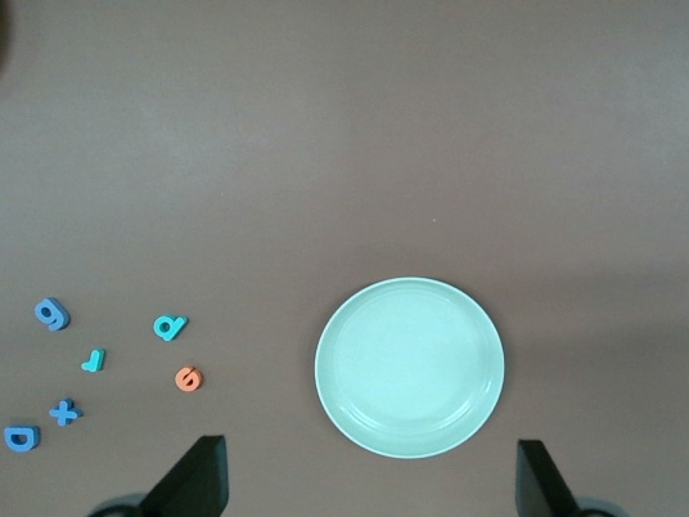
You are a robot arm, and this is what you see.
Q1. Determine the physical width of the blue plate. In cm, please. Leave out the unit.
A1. 19.9

